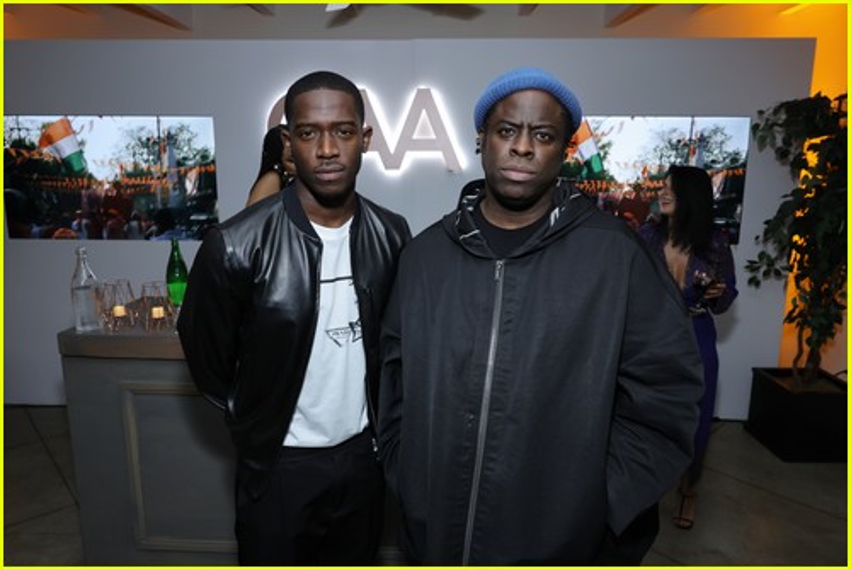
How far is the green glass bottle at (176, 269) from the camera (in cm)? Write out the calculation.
Edges: (176, 239), (176, 308)
True span ≈ 31.7 cm
Span in the image = 308 − 239 = 69 px
Focal length ≈ 550 px
Depth = focal length × true span / span in the image = 550 × 31.7 / 69 = 252.7 cm
